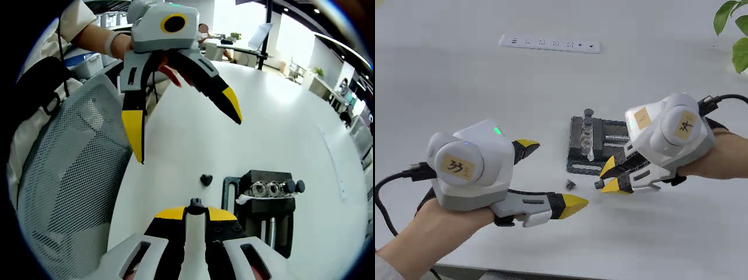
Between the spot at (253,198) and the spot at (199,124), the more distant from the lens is the spot at (199,124).
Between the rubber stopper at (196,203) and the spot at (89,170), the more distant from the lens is the spot at (89,170).
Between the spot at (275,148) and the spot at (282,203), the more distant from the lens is the spot at (275,148).
